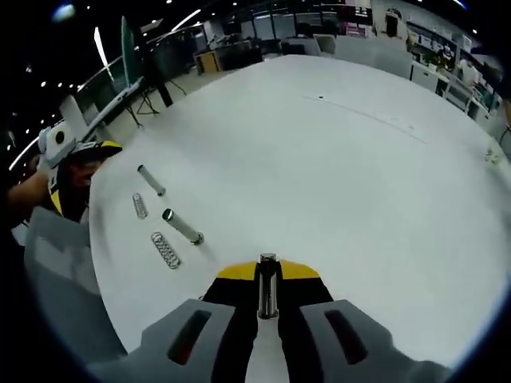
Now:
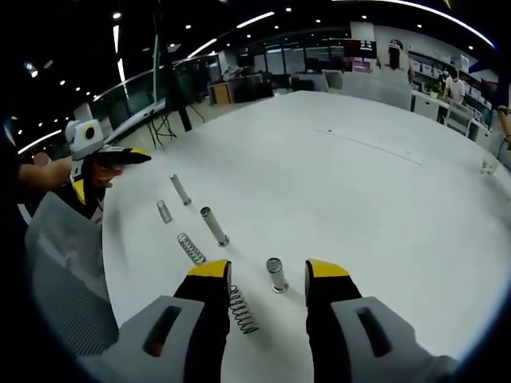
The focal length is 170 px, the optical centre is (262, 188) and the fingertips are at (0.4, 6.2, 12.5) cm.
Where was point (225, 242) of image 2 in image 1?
[200, 240]
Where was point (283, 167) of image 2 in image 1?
[269, 143]
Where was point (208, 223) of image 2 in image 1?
[174, 225]
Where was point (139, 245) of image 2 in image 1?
[119, 245]
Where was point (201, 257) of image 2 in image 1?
[176, 259]
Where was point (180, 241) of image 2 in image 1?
[154, 240]
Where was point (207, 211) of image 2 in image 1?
[171, 214]
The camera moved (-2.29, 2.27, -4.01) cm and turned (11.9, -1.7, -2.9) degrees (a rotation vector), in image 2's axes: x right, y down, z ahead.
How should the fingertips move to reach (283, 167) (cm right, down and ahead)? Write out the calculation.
Match in image 1: (269, 143)
Lens distortion: too large to triangulate
Estimated depth ~ 30.4 cm
Right of the camera ~ 3.9 cm
Down from the camera ~ -3.8 cm
Offset = (right, down, depth) - fingertips = (3.9, -3.8, 30.4) - (0.4, 6.2, 12.5) = (3.5, -10.0, 17.9) cm
Between the fingers? no
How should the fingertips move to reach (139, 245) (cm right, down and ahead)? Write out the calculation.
Match in image 1: (119, 245)
Lens distortion: too large to triangulate
Estimated depth ~ 20.7 cm
Right of the camera ~ -19.6 cm
Down from the camera ~ 9.0 cm
Offset = (right, down, depth) - fingertips = (-19.6, 9.0, 20.7) - (0.4, 6.2, 12.5) = (-20.0, 2.8, 8.2) cm
Between the fingers? no
